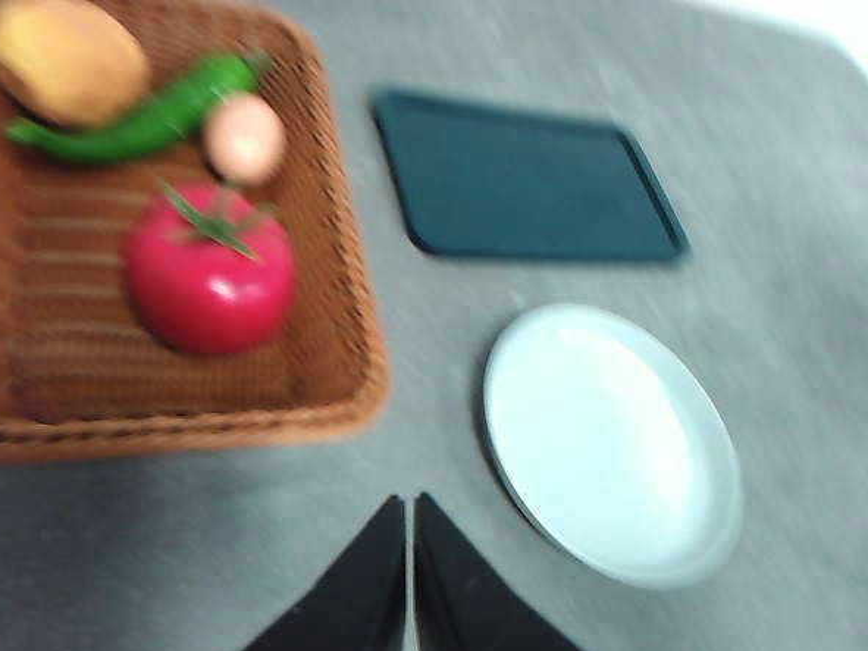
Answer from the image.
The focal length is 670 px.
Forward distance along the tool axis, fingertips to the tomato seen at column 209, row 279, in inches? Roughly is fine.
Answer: The approach-axis offset between the TCP and the tomato seen at column 209, row 279 is 7 in.
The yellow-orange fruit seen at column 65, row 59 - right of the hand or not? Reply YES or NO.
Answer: NO
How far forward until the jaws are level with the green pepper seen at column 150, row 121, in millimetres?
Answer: Along the tool axis, the green pepper seen at column 150, row 121 sits beyond the tool tip by 296 mm.
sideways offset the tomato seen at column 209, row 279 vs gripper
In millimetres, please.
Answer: The lateral move that lines the hand up with the tomato seen at column 209, row 279 is 90 mm to the left.
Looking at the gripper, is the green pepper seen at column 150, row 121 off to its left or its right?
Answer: Horizontally, the green pepper seen at column 150, row 121 is offset from the gripper to the left.
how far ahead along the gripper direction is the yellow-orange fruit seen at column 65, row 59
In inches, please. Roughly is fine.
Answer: Looking down the gripper's axis, the fingertips are behind the yellow-orange fruit seen at column 65, row 59 by 10 in.
